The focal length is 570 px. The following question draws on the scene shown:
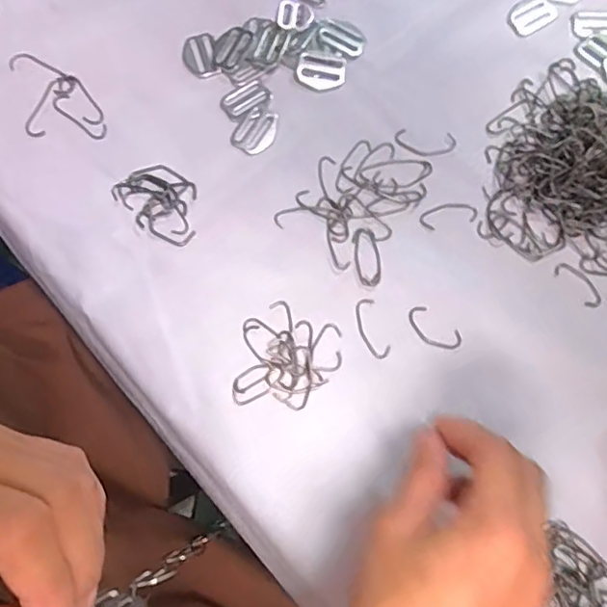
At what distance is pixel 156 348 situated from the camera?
0.334m

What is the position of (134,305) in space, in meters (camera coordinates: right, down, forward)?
(-0.100, 0.001, 0.339)

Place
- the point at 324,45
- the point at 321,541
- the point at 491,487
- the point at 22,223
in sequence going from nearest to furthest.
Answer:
the point at 491,487
the point at 321,541
the point at 22,223
the point at 324,45

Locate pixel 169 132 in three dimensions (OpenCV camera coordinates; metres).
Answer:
(-0.086, -0.109, 0.363)

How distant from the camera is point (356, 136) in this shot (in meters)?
0.371

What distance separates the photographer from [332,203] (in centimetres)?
35.8

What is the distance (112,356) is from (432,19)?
312mm

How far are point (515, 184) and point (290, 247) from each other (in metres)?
0.150

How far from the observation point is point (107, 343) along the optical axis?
337 millimetres

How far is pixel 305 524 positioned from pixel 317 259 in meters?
0.153

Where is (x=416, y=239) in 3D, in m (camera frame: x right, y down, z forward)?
(0.070, -0.040, 0.355)

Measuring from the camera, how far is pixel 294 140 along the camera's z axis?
37.1 cm

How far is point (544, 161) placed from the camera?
0.359 metres

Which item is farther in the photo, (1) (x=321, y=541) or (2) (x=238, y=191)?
(2) (x=238, y=191)

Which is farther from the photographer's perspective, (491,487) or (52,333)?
(52,333)

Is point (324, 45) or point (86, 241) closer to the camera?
point (86, 241)

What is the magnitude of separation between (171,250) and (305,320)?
0.307ft

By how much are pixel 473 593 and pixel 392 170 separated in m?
0.248

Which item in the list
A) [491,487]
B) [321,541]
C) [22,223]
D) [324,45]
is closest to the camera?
[491,487]

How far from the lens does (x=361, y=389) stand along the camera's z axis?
12.94 inches

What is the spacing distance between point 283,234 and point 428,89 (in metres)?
0.142

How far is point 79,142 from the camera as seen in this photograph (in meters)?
0.365

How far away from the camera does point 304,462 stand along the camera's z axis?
0.323 meters
